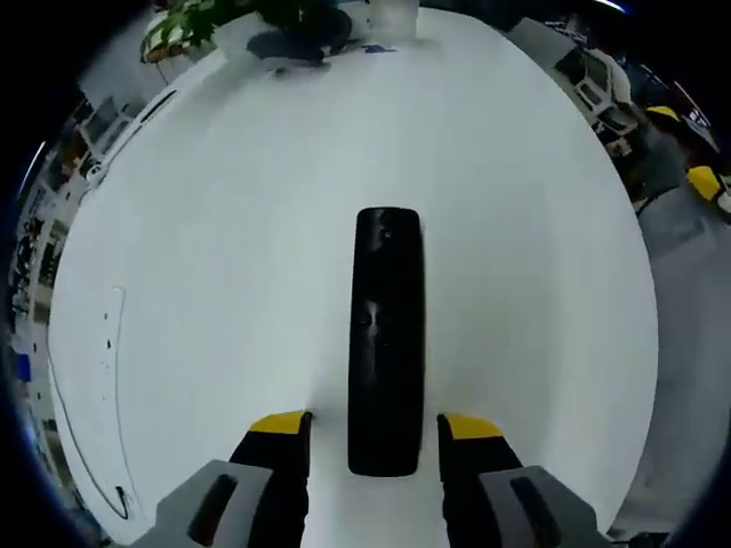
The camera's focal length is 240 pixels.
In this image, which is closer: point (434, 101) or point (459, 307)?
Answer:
Point (459, 307).
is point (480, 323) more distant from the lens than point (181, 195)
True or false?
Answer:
False.
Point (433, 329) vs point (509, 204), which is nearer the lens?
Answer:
Point (433, 329).
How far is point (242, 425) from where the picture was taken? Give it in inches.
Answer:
4.8 inches.
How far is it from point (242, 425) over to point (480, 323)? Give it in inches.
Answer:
6.5 inches.
